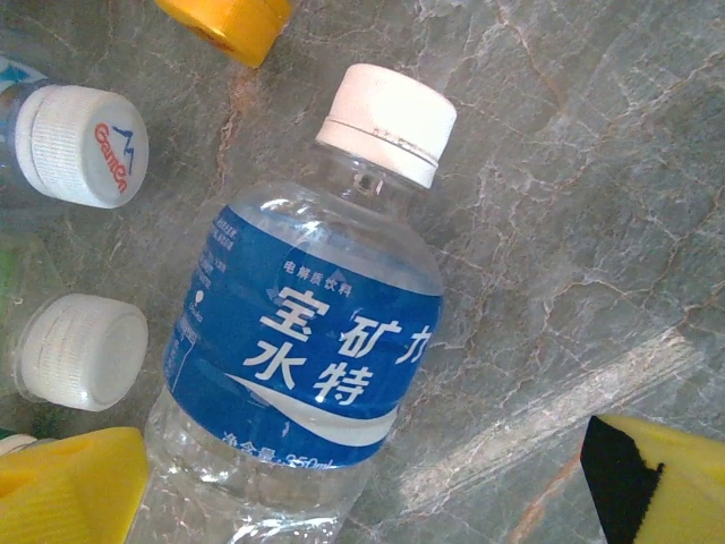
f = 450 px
Out of the blue label at (304,341) and the spot at pixel (528,201), which is closer in?
Options: the spot at pixel (528,201) | the blue label at (304,341)

the blue label at (304,341)

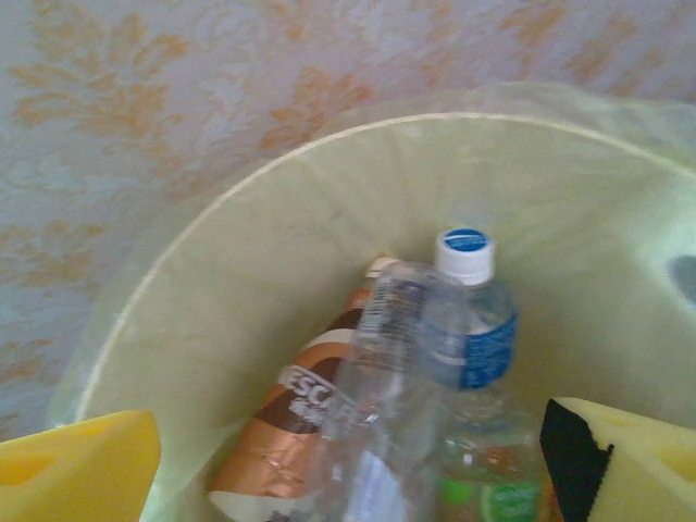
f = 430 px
Out of the spot at pixel (620,371) and the bin at (219,295), which is closer in?
Options: the bin at (219,295) | the spot at pixel (620,371)

the bin at (219,295)

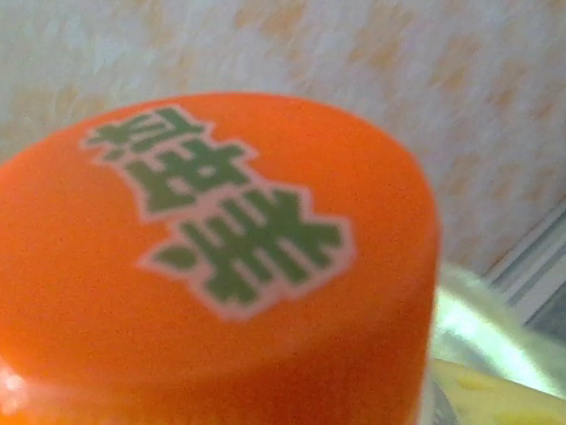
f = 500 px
Out of the spot at pixel (3,84) and the spot at pixel (512,81), which is closer in?
Options: the spot at pixel (512,81) | the spot at pixel (3,84)

the spot at pixel (3,84)

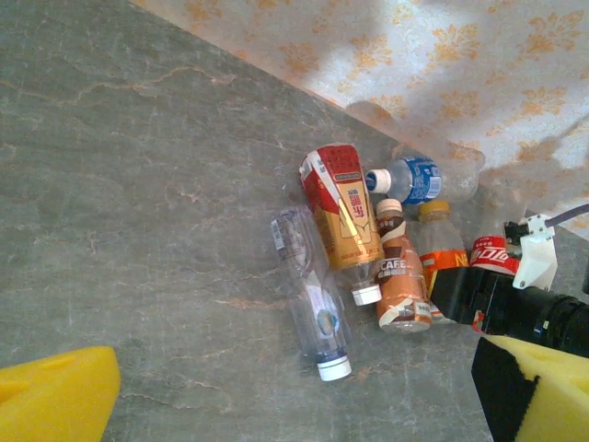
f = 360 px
Out of the spot at pixel (468,238) and the plastic bottles at (340,216), which is closer in?
Options: the plastic bottles at (340,216) | the spot at pixel (468,238)

the plastic bottles at (340,216)

